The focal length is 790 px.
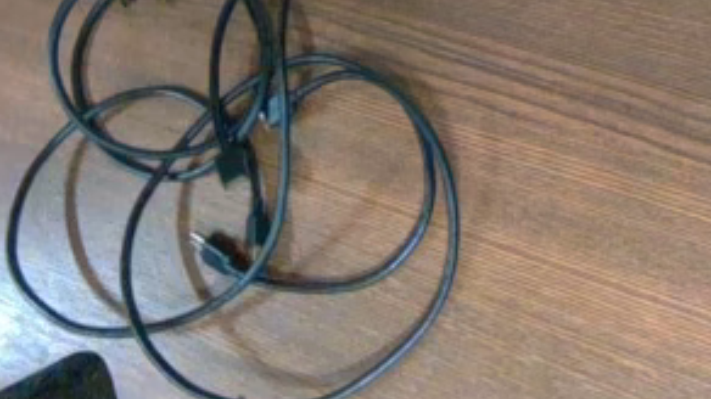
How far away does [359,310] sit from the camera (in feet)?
1.427

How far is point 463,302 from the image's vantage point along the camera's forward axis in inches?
16.12

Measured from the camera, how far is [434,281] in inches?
16.47

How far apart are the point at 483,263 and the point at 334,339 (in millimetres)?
90

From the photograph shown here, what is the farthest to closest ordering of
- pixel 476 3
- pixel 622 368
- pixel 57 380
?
pixel 476 3 → pixel 622 368 → pixel 57 380

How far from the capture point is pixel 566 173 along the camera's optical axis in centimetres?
39.5

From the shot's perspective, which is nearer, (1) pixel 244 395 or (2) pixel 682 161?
(2) pixel 682 161

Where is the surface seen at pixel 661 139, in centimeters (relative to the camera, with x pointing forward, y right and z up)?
(37.6, 15.3, 2.9)

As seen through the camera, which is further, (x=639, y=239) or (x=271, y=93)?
(x=271, y=93)

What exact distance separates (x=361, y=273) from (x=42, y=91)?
0.264 meters

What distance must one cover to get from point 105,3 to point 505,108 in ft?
0.943

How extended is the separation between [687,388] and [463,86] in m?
0.192

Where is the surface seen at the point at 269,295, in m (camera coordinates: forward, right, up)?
(0.460, -0.044, -0.052)

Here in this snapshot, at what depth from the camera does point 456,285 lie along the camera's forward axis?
1.352 ft

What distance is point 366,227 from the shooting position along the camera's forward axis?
44.0 cm

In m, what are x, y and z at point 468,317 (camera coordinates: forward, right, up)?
(0.407, 0.059, -0.060)

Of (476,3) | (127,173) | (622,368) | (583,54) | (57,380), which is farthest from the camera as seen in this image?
(127,173)

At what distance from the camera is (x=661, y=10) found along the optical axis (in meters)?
0.385

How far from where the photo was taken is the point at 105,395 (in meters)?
0.104

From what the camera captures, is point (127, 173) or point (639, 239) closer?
point (639, 239)

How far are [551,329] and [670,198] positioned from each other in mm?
87

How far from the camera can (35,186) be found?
0.547 m

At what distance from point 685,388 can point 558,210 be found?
103 millimetres
